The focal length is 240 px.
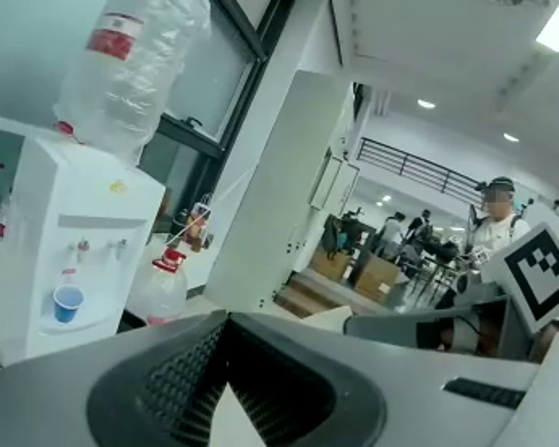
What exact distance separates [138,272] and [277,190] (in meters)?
1.065

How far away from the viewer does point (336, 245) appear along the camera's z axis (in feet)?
9.761

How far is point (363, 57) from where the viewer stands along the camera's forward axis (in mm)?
2741

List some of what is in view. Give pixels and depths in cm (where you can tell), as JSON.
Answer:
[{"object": "dispenser", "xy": [86, 251]}, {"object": "cup", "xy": [67, 305], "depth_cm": 42.3}]

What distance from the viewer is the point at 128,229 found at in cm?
55.4

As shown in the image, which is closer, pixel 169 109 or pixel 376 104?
pixel 169 109

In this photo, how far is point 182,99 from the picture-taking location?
125.5cm

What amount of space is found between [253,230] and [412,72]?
279.7 cm

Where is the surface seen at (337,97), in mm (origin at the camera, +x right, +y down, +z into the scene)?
(433, -860, 1599)

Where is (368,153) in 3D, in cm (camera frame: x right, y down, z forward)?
(278.2, -210.6, 736.9)

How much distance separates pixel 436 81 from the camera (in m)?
2.569

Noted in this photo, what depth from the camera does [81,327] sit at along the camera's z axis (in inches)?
19.31

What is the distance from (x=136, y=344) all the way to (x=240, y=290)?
176.3 centimetres

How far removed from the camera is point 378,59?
268.3 centimetres

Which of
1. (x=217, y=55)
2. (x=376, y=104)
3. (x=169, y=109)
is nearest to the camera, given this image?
(x=169, y=109)

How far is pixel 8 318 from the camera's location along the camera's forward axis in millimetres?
393

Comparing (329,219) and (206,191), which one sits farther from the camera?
(329,219)

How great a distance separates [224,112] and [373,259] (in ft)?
7.641
